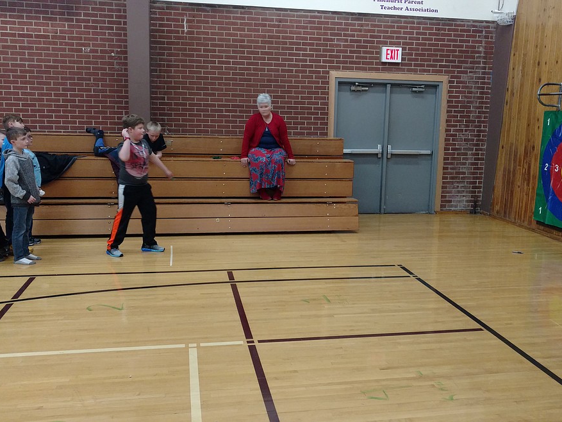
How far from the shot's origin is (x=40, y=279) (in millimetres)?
4878

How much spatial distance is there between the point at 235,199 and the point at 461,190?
392 centimetres

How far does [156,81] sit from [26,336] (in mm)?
4857

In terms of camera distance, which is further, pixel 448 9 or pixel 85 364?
pixel 448 9

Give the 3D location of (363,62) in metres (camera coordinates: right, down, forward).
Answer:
(1.22, -2.20, 8.10)

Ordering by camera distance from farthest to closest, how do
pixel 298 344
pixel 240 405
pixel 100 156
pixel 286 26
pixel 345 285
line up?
pixel 286 26, pixel 100 156, pixel 345 285, pixel 298 344, pixel 240 405

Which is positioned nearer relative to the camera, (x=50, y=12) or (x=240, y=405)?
(x=240, y=405)

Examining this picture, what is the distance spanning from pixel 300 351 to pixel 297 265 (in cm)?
204

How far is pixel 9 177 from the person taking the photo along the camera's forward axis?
5.07 m

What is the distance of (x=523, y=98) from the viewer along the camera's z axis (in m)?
7.59

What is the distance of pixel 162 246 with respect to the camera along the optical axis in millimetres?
6142

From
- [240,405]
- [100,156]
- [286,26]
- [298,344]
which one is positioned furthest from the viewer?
[286,26]

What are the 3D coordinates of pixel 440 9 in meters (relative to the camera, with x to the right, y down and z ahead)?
(2.37, -2.99, 8.07)

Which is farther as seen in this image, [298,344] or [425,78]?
[425,78]

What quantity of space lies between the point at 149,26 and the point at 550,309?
5.89m

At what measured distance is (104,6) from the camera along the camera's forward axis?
7.47m

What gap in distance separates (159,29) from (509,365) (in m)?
6.34

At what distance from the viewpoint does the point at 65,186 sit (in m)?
6.55

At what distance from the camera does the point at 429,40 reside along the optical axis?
814 cm

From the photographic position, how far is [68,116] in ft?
25.2

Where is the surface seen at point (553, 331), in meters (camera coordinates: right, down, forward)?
(1.91, 0.84, 3.77)

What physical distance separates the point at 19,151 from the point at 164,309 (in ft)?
7.41

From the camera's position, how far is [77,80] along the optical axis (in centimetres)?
760
